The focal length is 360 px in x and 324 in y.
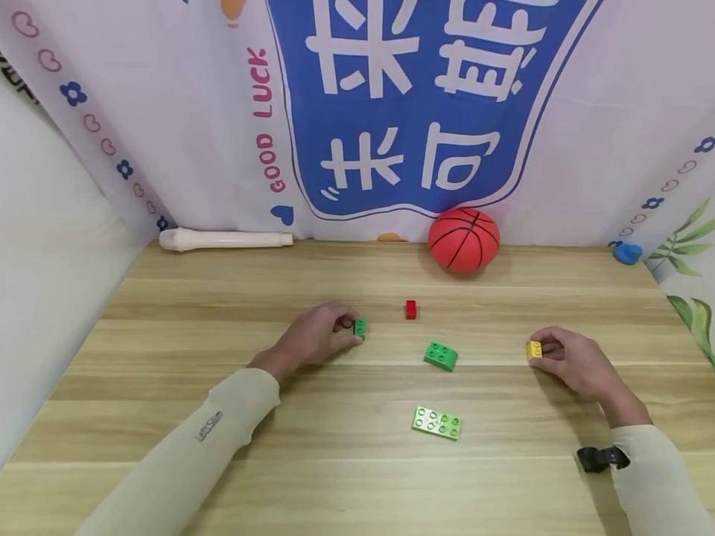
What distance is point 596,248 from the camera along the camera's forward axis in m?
0.725

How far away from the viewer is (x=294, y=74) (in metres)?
0.455

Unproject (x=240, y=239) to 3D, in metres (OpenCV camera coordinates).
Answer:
(-0.217, -0.060, 0.703)

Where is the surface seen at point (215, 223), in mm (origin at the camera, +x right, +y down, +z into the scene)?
(-272, -96, 731)

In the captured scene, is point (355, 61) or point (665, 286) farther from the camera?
point (665, 286)

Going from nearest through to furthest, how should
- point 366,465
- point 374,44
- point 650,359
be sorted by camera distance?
point 374,44 < point 366,465 < point 650,359

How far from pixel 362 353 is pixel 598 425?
363mm

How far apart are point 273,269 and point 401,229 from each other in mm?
259

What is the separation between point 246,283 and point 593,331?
60.3cm

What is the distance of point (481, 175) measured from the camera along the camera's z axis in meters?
0.601

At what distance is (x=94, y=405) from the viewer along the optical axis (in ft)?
1.731

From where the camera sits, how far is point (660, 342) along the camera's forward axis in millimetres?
557

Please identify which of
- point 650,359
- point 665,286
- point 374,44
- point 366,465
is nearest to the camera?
point 374,44

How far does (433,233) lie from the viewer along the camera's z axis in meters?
0.637

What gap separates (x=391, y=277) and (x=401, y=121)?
297 mm

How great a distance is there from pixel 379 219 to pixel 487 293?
25.6cm

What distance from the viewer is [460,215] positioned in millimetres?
603

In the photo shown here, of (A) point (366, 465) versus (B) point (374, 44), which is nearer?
(B) point (374, 44)

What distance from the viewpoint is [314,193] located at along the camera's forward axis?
633 millimetres

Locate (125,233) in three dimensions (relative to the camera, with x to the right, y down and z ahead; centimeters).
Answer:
(-40.4, -6.7, 68.0)

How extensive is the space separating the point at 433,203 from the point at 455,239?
0.096m

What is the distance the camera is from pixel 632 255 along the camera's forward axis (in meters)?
0.670

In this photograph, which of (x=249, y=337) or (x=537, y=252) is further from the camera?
(x=537, y=252)
